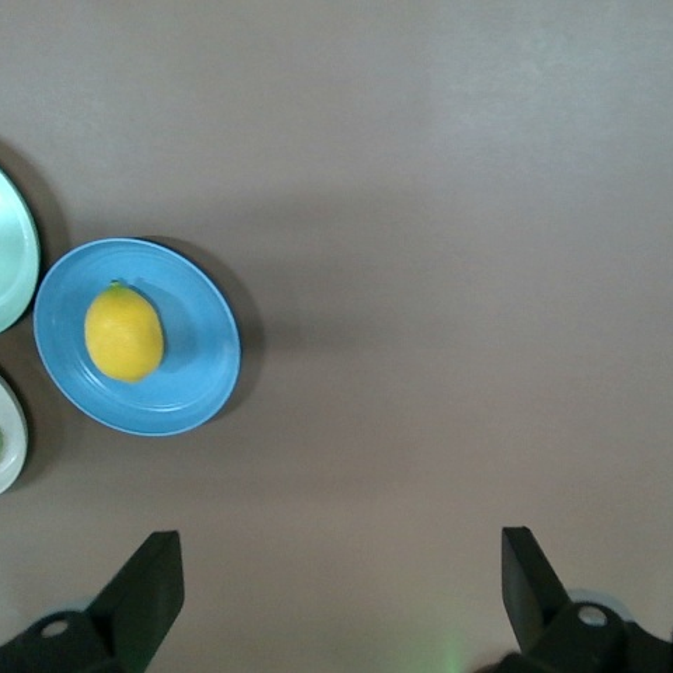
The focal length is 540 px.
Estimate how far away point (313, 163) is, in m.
0.47
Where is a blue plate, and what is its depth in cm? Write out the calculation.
Location: (194, 382)
Edge pixels: (59, 259), (213, 413)
Apparent size = sqrt((213 - 59)^2 + (413 - 259)^2) = 218 px
Actual size: about 19.8 cm
Depth = focal length * actual size / apparent size = 540 * 19.8 / 218 = 49.0 cm
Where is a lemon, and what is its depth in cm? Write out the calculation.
Location: (121, 328)
Edge pixels: (91, 302), (156, 368)
Apparent size = sqrt((156 - 91)^2 + (368 - 302)^2) = 93 px
Actual size: about 8.0 cm
Depth = focal length * actual size / apparent size = 540 * 8.0 / 93 = 46.5 cm
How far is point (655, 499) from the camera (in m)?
0.56
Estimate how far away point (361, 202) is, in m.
0.48
